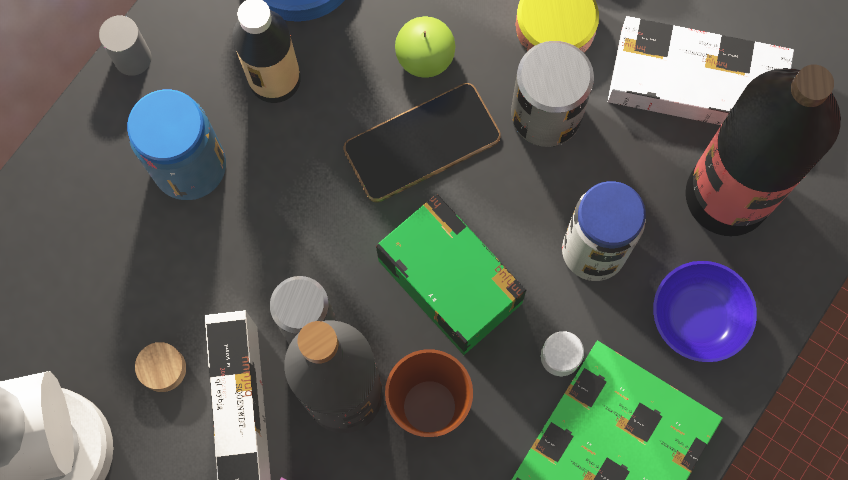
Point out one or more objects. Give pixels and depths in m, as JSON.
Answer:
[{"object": "box", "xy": [687, 69], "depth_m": 1.316}, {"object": "jar", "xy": [176, 144], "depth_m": 1.205}]

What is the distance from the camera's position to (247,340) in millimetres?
1202

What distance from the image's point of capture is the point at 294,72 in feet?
4.31

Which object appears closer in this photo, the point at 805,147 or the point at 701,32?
the point at 805,147

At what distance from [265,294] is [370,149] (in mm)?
183

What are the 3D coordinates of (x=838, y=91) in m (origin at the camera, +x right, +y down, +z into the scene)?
(0.433, -0.155, 1.348)

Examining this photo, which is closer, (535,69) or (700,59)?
(535,69)

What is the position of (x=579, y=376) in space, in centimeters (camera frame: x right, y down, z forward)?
(15.2, 13.4, 126.4)

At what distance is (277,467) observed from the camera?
1.25 m

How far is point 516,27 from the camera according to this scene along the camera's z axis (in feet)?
4.45

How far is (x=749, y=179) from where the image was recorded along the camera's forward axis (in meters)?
1.14

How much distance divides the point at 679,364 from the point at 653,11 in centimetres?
37.9

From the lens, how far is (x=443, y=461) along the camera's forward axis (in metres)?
1.25

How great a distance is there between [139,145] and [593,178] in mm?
457

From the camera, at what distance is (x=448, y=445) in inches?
49.57

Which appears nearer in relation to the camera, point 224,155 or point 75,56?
point 224,155

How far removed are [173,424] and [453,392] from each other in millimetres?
277

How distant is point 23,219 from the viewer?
1321 mm
